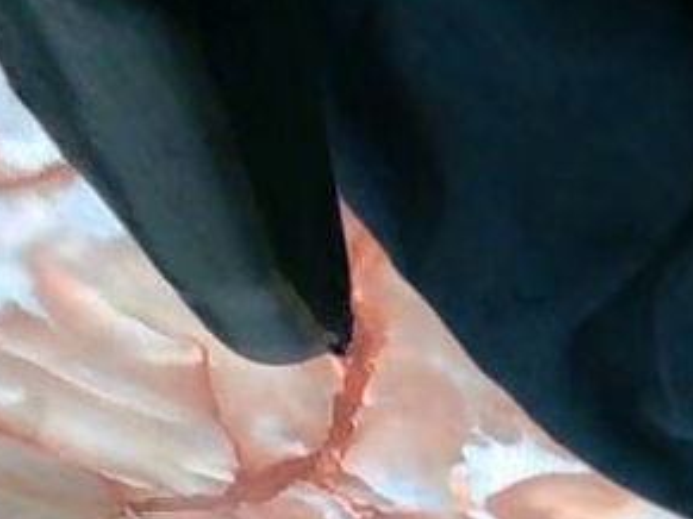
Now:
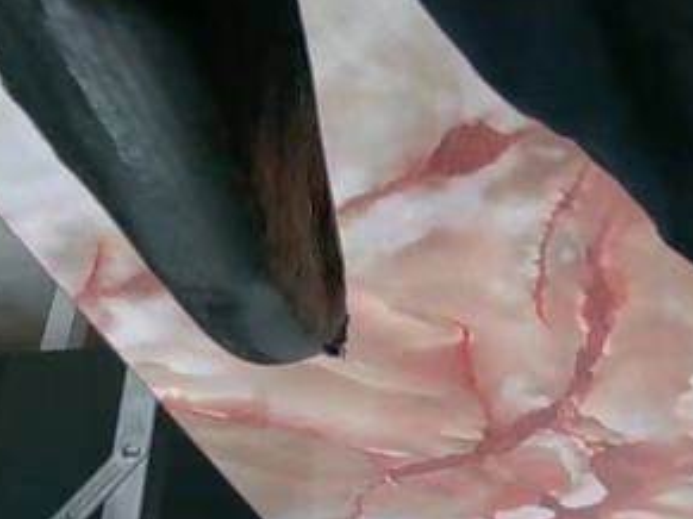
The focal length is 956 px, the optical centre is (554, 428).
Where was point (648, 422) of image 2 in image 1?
[420, 492]
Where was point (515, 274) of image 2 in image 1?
hidden
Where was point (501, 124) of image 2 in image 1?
hidden
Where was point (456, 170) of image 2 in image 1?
hidden
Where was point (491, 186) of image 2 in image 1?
hidden
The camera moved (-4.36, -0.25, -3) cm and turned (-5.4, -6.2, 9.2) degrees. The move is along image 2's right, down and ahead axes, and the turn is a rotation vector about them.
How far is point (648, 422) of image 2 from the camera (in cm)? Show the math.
Same point in image 1: (420, 492)
Lens distortion: small
Corrected for the turn = (420, 492) rotated by (5.4, 6.2, -9.2) degrees = (529, 414)
Shift in x = 529 - 648 = -119 px
Pixels from centre = 529 - 554 = -25 px
Depth = (focal length × move right - pixels from centre × move ahead) / shift = (956 × (-4.36) - (-25) × (-3)) / (-119) = (-4168.16 - 75) / (-119) = -4243.16 / (-119) = 35.7 cm
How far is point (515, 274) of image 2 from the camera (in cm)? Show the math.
Same point in image 1: hidden, so can't triangulate
Estimated depth ≈ 26.7 cm
